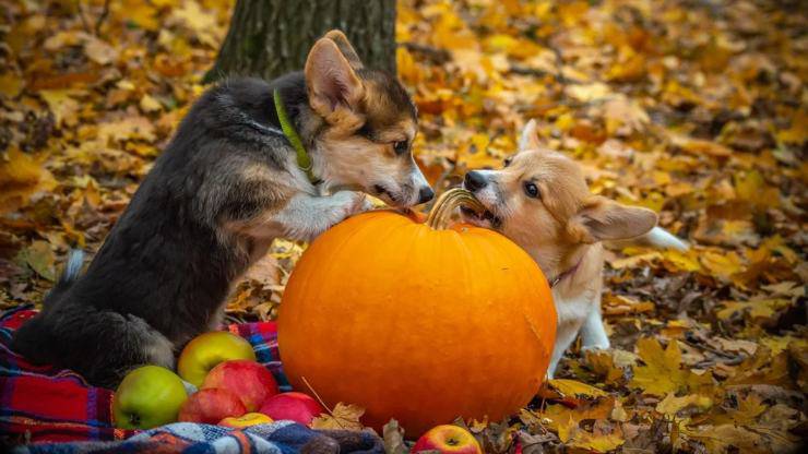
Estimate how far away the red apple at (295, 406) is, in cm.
302.0
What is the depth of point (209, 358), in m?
3.373
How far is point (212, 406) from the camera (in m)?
2.926
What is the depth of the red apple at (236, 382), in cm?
311.3
